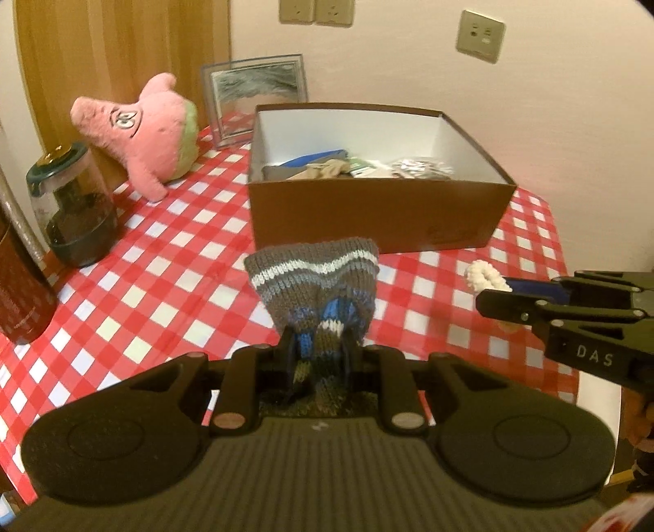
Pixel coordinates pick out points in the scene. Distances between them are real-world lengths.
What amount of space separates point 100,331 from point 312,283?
0.301 metres

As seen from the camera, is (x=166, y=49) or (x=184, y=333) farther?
(x=166, y=49)

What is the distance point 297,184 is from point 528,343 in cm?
33.7

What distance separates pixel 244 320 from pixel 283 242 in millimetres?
102

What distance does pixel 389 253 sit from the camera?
1.311ft

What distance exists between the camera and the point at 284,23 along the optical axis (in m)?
0.523

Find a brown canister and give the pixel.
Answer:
[20, 286]

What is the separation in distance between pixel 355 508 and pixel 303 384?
0.283 feet

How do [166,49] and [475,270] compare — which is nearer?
[475,270]

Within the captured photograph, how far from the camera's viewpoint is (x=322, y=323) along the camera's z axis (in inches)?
5.41

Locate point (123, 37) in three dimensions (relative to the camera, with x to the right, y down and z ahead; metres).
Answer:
(-0.336, -0.383, 0.334)

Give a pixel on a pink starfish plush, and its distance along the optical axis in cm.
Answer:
(147, 131), 38.9 cm

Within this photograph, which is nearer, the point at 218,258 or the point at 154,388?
the point at 154,388

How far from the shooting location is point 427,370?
0.091 meters

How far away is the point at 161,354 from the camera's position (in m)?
0.284

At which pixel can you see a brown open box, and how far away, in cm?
(379,216), 34.6 cm

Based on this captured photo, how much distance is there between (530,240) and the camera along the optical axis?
438 millimetres

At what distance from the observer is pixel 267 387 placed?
9.5 centimetres

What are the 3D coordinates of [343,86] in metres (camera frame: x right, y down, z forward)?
(0.053, -0.376, 0.588)

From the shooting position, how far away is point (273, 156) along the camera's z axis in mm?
529

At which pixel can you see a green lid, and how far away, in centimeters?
(73, 159), 27.4 centimeters
